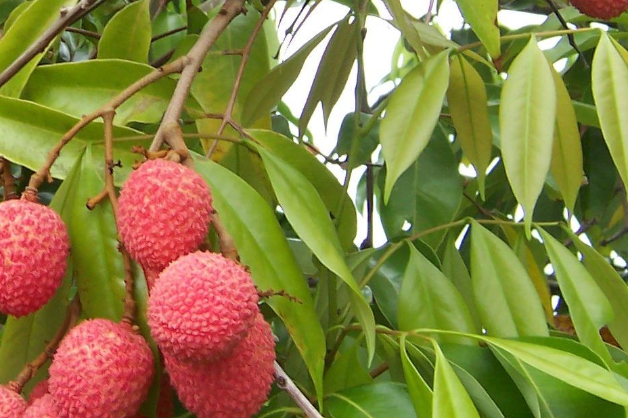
What distance separates the cluster of lychee fruit at <107, 351> from the camera? Give it in inches. Just the number.
20.1

What's the straight distance from the red lychee fruit at <162, 214> over to the cluster of lychee fruit at <107, 351>? Give it in inches. Just the number.
1.7

Quick one: is the red lychee fruit at <162, 214> under 2 inches wide? Answer yes or no.
Yes

How far away from the viewer does the red lychee fruit at <162, 214> sit? Give it in inches. Just the number.
20.0

